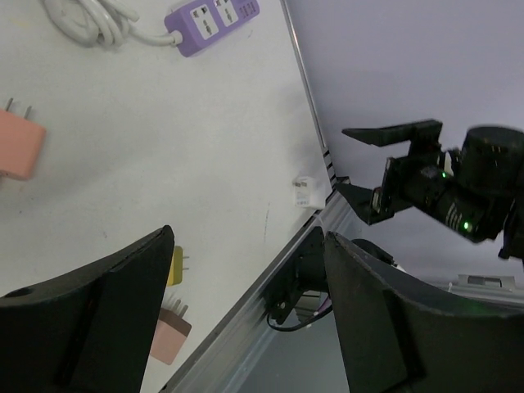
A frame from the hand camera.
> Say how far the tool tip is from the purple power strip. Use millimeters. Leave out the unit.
331
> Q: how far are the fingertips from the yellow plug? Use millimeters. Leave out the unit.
219
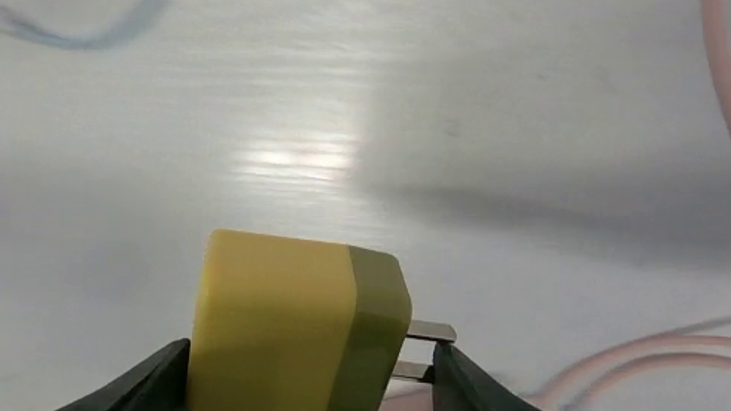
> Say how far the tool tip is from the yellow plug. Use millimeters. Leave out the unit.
30
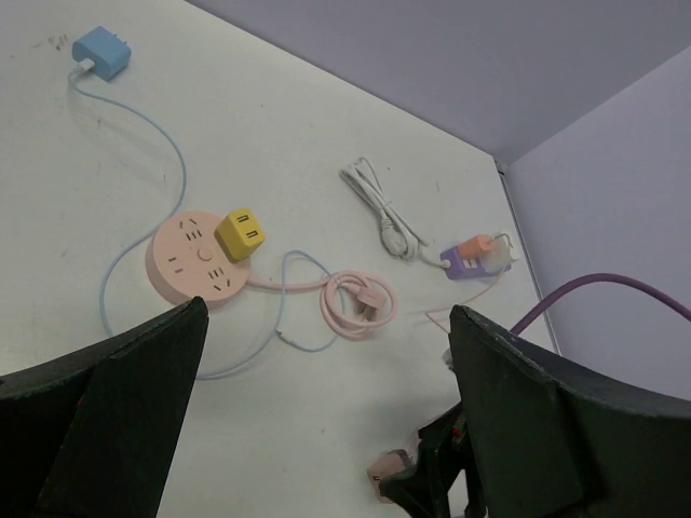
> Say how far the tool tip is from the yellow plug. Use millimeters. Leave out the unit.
282
